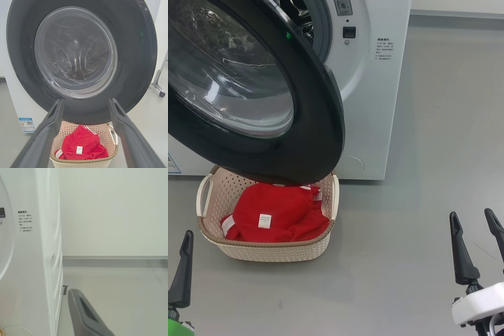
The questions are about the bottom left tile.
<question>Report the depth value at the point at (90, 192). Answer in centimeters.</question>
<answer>105.2 centimeters</answer>
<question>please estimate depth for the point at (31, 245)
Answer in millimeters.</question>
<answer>465 millimeters</answer>
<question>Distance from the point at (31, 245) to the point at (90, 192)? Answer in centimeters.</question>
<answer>65.5 centimeters</answer>
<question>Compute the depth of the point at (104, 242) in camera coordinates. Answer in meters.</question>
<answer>1.155 meters</answer>
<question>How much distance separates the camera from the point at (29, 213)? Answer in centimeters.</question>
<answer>44.2 centimeters</answer>
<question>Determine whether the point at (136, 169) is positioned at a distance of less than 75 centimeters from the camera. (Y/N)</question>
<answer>N</answer>
